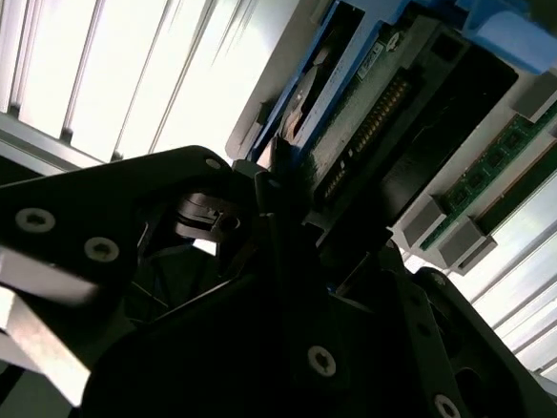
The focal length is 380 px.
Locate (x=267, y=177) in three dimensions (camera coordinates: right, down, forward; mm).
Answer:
(-4, -10, 123)

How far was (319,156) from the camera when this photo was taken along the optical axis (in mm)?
132

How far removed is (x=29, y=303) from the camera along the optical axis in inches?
2.61

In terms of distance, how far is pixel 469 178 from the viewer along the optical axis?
0.256 metres

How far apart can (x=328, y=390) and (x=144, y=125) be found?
250 mm

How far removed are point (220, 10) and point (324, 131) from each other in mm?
140

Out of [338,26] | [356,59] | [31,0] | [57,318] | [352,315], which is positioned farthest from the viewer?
[31,0]

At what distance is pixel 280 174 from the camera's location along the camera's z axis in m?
0.146

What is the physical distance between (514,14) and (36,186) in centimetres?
11.1

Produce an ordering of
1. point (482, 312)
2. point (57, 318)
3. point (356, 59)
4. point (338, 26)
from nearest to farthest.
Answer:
1. point (57, 318)
2. point (356, 59)
3. point (338, 26)
4. point (482, 312)

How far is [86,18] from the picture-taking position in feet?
0.771

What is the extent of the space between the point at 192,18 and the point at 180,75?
1.45 inches

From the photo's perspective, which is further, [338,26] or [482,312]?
[482,312]

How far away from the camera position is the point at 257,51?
23.9 cm

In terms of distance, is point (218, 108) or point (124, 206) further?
point (218, 108)

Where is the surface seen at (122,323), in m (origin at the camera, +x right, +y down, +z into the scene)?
(-0.029, 0.022, 0.070)

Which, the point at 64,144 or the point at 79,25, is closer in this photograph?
the point at 79,25

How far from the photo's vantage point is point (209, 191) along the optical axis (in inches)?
4.24

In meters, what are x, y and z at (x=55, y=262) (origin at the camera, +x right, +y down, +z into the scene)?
(-0.038, 0.009, 0.064)

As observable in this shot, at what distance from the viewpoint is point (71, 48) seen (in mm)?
245

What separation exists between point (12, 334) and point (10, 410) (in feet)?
5.134

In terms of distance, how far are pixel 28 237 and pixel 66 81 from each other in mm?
237

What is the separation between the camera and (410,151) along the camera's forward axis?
104 mm
